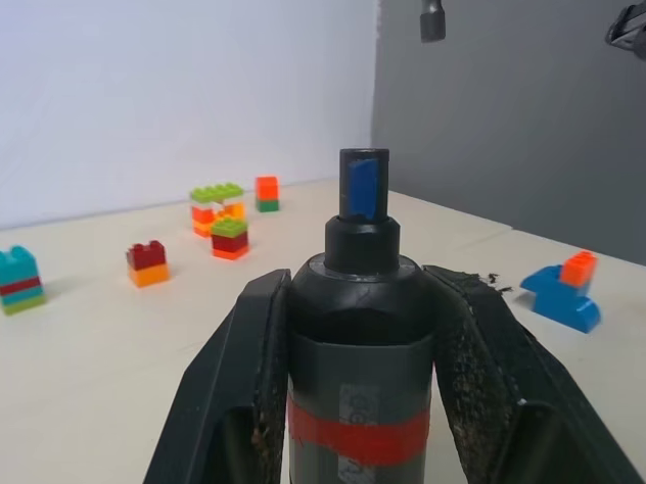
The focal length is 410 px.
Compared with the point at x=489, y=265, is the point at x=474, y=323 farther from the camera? No.
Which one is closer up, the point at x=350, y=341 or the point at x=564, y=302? point at x=350, y=341
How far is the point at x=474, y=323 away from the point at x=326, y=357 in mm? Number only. 30
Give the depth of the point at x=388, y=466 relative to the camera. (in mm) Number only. 86
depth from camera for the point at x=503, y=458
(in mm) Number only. 63
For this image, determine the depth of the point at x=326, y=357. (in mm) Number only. 82
